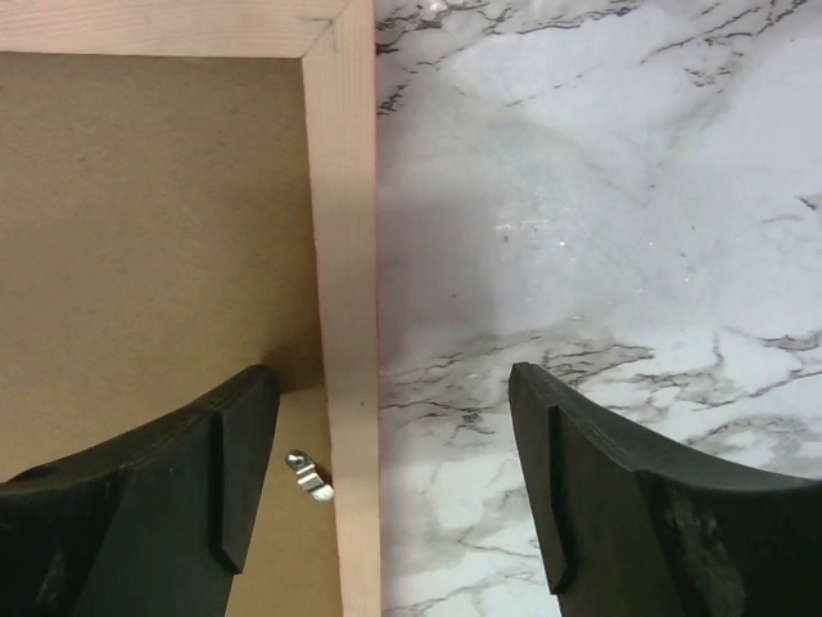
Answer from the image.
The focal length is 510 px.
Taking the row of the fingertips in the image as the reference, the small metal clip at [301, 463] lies below it.
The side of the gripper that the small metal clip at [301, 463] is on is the left.
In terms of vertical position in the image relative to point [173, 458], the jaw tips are further up.
